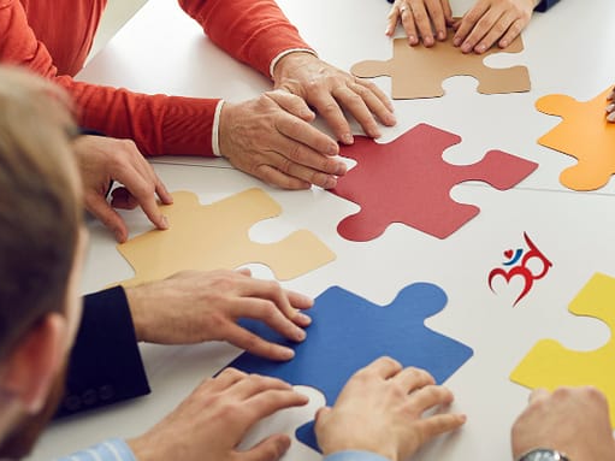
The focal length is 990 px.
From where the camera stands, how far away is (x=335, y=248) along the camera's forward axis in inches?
53.0

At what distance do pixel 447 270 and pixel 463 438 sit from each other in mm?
278

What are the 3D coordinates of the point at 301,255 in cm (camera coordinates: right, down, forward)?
(-1, 3, 134)

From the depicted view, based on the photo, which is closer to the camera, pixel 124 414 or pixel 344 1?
pixel 124 414

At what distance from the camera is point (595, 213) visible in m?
1.34

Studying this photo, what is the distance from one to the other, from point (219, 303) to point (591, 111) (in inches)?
27.5

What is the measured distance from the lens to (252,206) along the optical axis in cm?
145

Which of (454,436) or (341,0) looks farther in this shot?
(341,0)

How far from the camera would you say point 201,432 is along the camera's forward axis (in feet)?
3.52

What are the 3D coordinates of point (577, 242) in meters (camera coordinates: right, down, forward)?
(0.36, 0.02, 1.29)

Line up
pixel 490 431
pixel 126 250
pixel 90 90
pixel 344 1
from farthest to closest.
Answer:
pixel 344 1, pixel 90 90, pixel 126 250, pixel 490 431

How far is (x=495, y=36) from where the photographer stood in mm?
1724

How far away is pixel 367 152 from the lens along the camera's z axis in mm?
1533

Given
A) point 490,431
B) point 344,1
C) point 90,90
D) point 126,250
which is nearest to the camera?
point 490,431

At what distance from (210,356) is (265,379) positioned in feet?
0.36

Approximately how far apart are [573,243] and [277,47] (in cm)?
67

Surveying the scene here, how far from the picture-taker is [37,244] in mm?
702

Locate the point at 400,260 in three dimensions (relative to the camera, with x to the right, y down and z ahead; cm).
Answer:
(12, 4, 130)

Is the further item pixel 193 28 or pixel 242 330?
pixel 193 28

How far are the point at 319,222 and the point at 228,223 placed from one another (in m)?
0.13

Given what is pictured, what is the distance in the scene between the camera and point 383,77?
1.70 meters

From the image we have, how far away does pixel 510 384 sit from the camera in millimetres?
1110

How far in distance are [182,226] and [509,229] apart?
1.51ft
